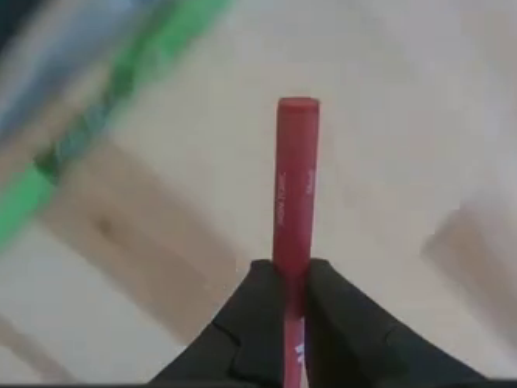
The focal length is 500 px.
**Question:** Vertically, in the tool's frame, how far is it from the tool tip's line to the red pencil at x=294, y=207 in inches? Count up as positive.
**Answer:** +0.7

